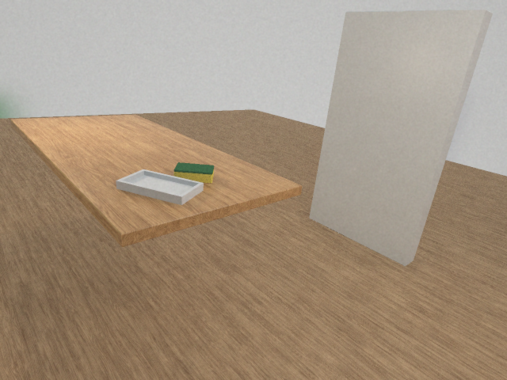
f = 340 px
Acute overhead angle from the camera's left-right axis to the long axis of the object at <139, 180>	20 deg
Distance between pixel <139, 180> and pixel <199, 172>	153 millimeters
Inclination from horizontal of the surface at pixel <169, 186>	1 deg
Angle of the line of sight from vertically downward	68 deg
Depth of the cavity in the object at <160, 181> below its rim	13 millimeters
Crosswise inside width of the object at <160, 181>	88 millimeters
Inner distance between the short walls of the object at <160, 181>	164 millimeters
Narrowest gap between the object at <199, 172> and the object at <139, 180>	18 millimeters
